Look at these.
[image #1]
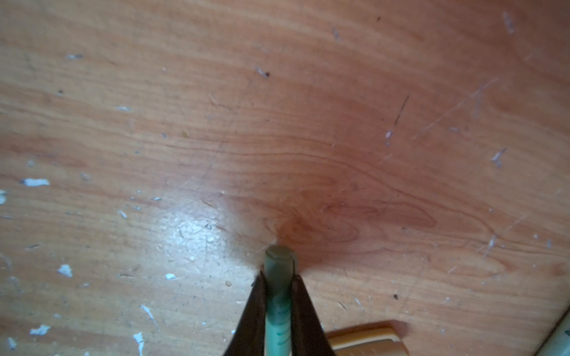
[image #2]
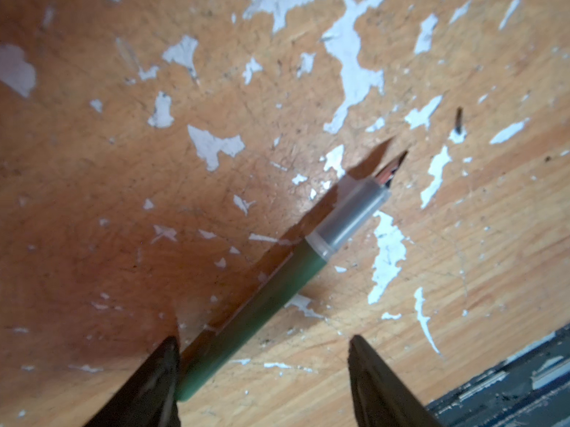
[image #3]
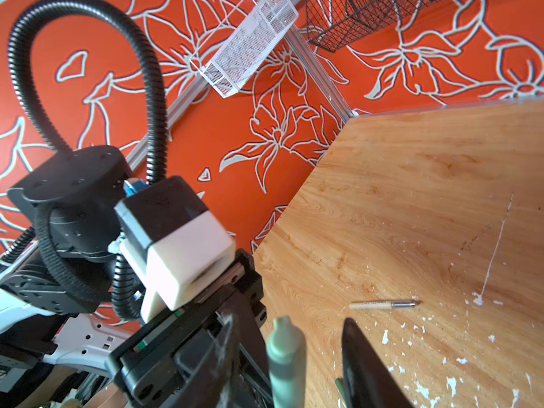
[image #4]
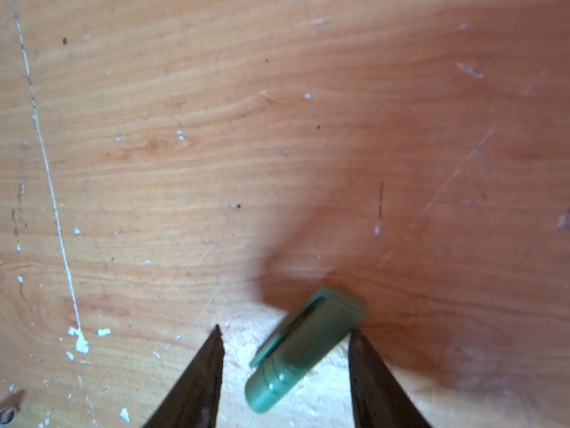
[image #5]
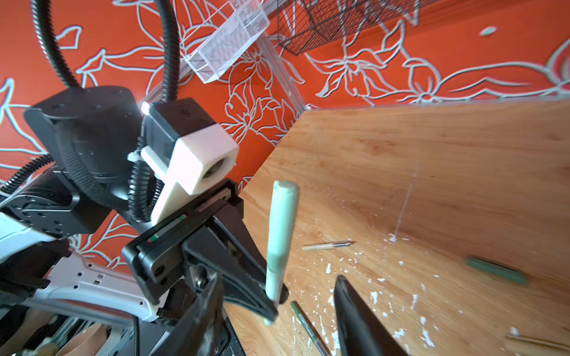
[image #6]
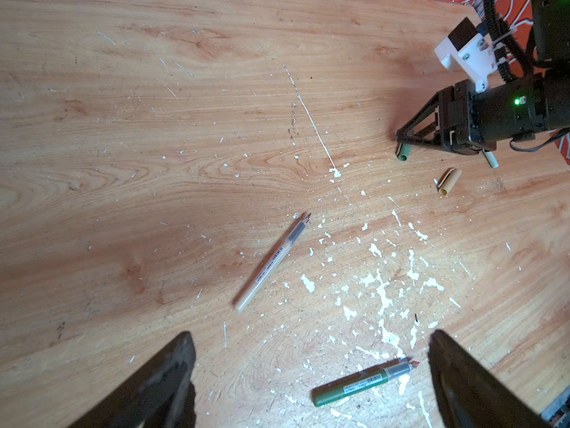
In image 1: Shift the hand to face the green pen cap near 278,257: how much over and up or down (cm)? Right: 0.1 cm; up: 1.4 cm.
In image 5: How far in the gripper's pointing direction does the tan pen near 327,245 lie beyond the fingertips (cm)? 26.7 cm.
